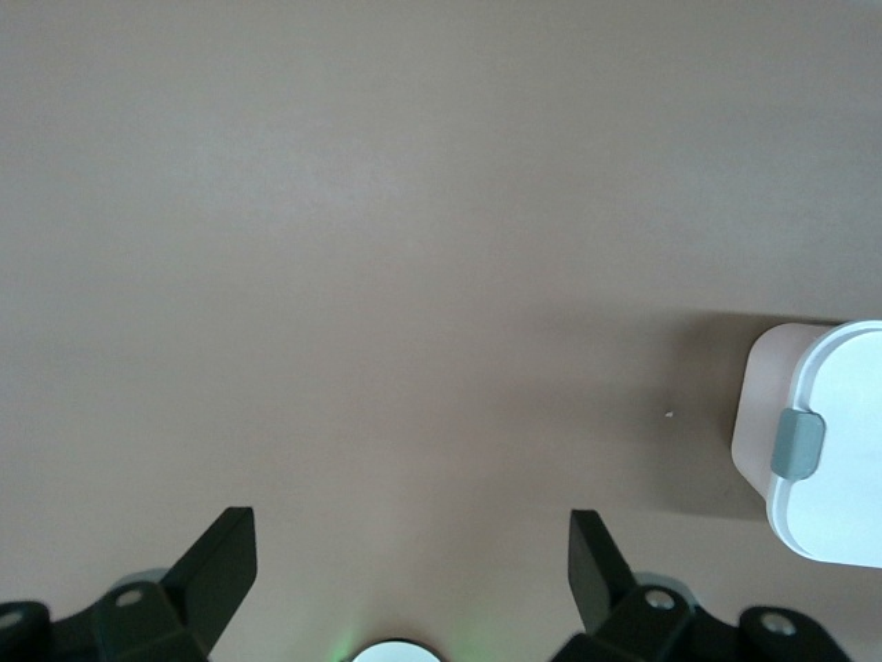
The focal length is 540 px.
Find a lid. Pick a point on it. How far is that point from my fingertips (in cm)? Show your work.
Where the fingertips would meet: pixel (411, 539), depth ~ 16.4 cm
Lid: pixel (824, 490), depth ~ 49.5 cm
Ahead = object depth - fingertip depth = 49.5 - 16.4 = 33.1 cm
Right of the fingertips ~ 36.5 cm
Down from the fingertips ~ 8.1 cm
Straight-line distance = sqrt(ahead**2 + right**2 + down**2) = sqrt(33.1**2 + 36.5**2 + 8.1**2) = 49.9 cm
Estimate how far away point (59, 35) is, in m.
0.587
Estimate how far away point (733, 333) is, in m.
0.624
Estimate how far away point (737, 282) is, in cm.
61.3
